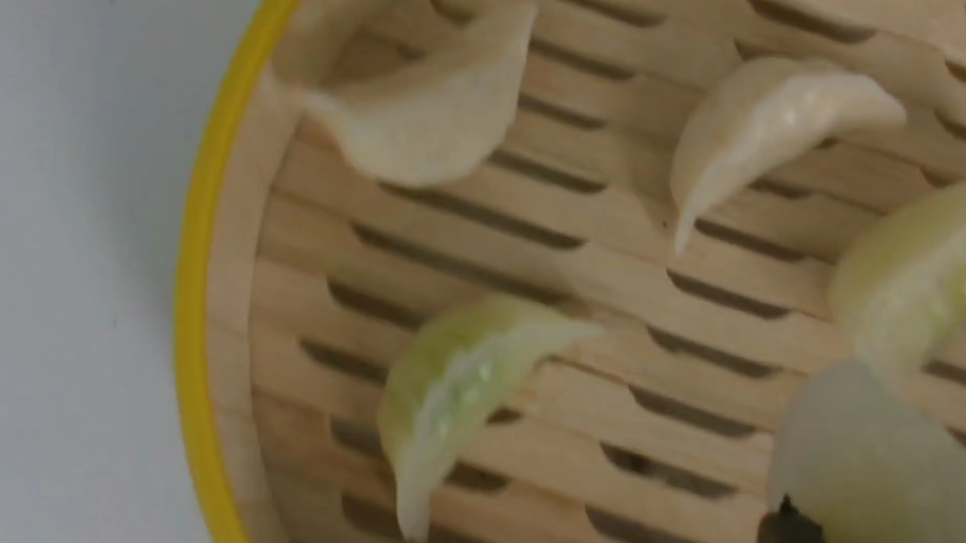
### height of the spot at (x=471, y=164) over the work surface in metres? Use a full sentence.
The spot at (x=471, y=164) is 0.030 m above the work surface.

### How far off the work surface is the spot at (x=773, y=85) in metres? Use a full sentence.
Relative to the work surface, the height of the spot at (x=773, y=85) is 0.031 m.

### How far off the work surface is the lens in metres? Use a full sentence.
The lens's height over the work surface is 0.253 m.

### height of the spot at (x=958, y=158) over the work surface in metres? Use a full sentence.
Measured up from the work surface, the spot at (x=958, y=158) is at 0.031 m.

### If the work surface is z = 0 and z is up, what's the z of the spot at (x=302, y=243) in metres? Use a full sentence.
The spot at (x=302, y=243) is 0.035 m above the work surface.

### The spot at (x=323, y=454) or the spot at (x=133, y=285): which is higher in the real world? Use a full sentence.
Of the spot at (x=323, y=454) and the spot at (x=133, y=285), the spot at (x=323, y=454) is higher.

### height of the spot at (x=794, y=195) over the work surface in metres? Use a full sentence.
Measured up from the work surface, the spot at (x=794, y=195) is at 0.029 m.

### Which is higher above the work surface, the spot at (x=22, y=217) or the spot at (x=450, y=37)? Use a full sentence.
Of the spot at (x=22, y=217) and the spot at (x=450, y=37), the spot at (x=450, y=37) is higher.

